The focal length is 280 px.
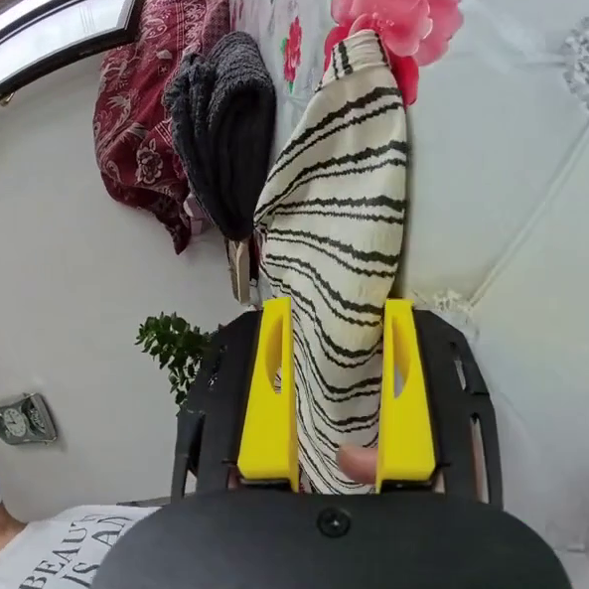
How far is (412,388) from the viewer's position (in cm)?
7.2

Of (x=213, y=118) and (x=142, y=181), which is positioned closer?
(x=213, y=118)

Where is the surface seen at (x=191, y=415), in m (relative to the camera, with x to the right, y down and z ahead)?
(-0.030, 0.034, 0.073)

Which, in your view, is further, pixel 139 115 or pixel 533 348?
pixel 139 115

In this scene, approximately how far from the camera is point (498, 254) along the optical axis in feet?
0.21

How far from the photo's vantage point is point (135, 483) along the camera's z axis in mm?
1063

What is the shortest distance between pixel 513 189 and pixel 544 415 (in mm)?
62

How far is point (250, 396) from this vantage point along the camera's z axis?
77 mm

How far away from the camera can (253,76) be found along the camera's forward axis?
292 millimetres

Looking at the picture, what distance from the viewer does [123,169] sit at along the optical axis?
84.1cm

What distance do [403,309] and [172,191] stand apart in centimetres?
105.9

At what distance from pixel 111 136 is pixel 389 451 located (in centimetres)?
117.0

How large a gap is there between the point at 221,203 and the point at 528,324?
500mm

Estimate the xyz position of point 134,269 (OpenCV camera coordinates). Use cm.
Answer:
(-72.0, -11.5, 114.6)

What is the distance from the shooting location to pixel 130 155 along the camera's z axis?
0.81 m

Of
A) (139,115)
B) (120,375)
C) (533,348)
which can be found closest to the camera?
(533,348)

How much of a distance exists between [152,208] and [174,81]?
905 mm

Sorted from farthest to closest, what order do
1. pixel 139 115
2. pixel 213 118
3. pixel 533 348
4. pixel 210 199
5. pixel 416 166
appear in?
pixel 139 115 > pixel 210 199 > pixel 213 118 > pixel 416 166 > pixel 533 348

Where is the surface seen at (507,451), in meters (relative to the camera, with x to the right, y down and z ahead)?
(0.070, 0.053, 0.066)

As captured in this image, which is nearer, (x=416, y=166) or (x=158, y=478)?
(x=416, y=166)

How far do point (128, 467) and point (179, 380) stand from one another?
726 millimetres

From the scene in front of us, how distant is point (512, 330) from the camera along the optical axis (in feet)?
0.20

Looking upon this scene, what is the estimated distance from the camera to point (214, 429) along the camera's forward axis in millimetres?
69
